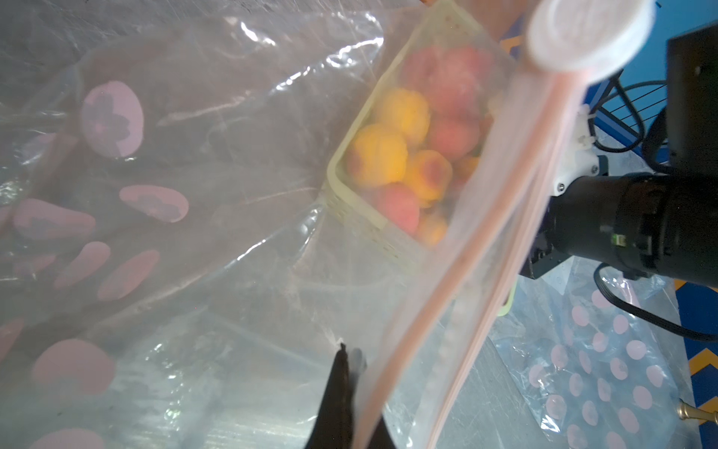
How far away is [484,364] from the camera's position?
1.013 ft

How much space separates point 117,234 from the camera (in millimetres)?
205

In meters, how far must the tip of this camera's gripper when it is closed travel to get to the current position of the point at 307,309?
0.160

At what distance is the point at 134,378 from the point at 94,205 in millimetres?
132

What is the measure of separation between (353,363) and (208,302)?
182 mm

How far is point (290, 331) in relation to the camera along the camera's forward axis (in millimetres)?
237

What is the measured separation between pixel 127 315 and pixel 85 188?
0.337 feet

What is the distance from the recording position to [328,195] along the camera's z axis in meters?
0.278

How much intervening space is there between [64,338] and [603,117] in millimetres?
922

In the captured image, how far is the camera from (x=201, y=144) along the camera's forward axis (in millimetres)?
243

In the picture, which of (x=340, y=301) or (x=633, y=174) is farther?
(x=340, y=301)

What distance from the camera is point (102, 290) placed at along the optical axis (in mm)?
194

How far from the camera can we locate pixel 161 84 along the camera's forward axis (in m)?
0.242

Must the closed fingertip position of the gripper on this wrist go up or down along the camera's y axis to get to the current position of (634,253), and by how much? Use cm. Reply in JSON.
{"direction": "up", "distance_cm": 3.2}

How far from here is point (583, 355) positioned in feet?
1.238

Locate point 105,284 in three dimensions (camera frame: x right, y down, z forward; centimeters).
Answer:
(-19.2, 4.7, 19.6)

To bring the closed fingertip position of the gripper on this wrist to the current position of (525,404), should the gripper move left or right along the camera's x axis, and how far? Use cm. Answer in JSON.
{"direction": "right", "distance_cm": 22.2}

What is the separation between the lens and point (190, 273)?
218 millimetres

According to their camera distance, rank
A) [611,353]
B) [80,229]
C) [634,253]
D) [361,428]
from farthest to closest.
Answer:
[611,353] > [80,229] > [634,253] > [361,428]

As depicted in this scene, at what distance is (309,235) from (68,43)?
265 millimetres

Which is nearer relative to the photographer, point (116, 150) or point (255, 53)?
point (116, 150)

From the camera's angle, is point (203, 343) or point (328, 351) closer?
point (203, 343)

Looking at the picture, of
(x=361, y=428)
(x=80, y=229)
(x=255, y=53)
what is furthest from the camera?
(x=255, y=53)

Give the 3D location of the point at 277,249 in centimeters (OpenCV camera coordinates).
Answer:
(-7.3, 2.7, 24.8)

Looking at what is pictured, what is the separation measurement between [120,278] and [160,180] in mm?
81

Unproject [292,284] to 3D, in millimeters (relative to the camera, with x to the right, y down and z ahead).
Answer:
(-57, 59, 246)

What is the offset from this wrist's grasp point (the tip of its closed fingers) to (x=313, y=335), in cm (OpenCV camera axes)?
(-3.7, 5.4, 14.8)
